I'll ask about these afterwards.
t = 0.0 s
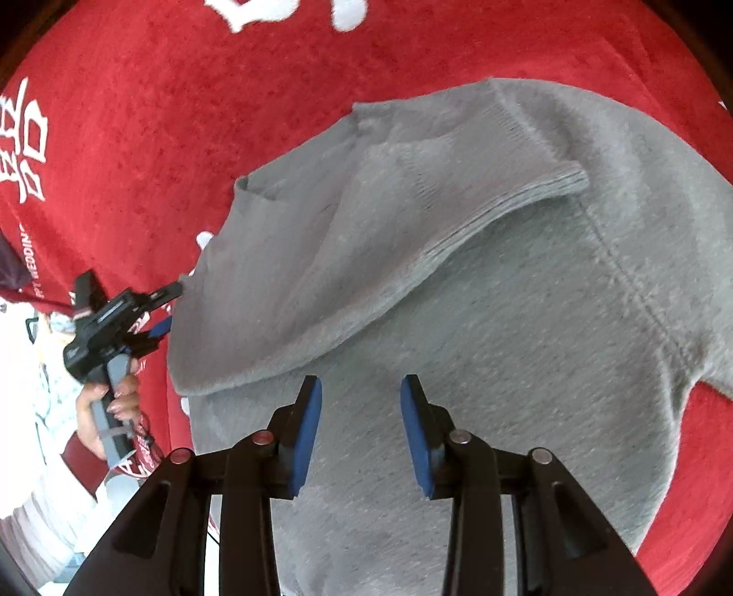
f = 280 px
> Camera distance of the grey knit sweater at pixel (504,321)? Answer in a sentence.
It's about 0.118 m away.
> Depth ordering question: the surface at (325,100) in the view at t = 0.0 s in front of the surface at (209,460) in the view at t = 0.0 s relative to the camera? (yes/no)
no
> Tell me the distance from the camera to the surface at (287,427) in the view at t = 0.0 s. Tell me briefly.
0.085 m or so.
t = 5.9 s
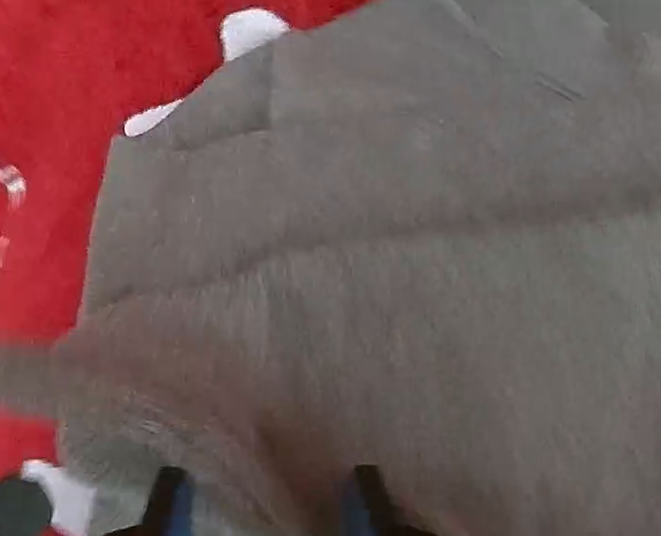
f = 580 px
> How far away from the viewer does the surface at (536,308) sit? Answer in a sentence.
That's 0.132 m.
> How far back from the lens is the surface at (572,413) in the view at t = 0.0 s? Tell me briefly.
Roughly 0.093 m from the viewpoint.
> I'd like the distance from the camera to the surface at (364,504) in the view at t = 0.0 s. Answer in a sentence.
The surface at (364,504) in the view at t = 0.0 s sits about 0.143 m away.
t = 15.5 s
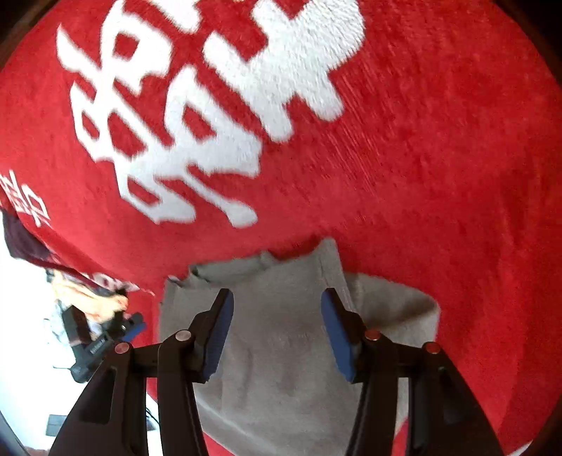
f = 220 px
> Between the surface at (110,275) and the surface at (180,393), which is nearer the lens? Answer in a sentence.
The surface at (180,393) is in front.
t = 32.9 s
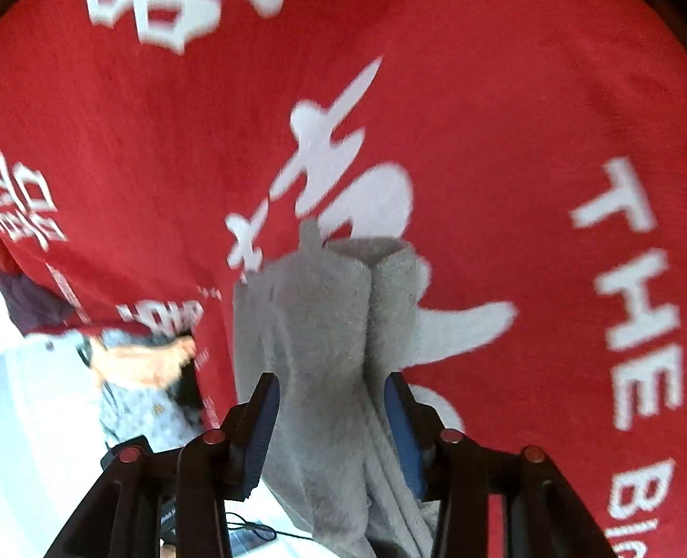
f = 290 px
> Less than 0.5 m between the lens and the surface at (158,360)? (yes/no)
no
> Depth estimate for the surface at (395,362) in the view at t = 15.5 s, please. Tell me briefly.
0.056 m.
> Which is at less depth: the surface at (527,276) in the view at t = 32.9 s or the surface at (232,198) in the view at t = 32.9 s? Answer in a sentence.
It looks like the surface at (527,276) in the view at t = 32.9 s is nearer.
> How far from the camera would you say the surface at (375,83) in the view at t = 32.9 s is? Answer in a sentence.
That's 0.205 m.
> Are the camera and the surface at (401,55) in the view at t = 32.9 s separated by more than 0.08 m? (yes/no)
yes
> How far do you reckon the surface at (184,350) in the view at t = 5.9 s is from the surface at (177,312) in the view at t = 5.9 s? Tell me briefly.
Looks like 0.012 m.
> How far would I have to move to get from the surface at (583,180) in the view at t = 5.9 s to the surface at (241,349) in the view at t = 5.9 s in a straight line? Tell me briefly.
Straight line: 0.099 m.
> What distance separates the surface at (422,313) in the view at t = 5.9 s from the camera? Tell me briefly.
Roughly 0.140 m from the viewpoint.
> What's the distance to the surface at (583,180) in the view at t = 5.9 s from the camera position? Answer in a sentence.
It's roughly 0.139 m from the lens.
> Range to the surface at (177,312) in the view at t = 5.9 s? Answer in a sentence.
I'd estimate 0.157 m.
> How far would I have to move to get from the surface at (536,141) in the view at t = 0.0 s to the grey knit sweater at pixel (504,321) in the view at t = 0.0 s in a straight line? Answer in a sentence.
It comes to 0.106 m.
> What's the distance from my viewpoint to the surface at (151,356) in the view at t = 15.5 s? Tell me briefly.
Roughly 0.067 m.
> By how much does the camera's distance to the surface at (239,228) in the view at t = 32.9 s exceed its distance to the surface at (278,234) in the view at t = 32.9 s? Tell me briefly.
0.079 m, approximately.
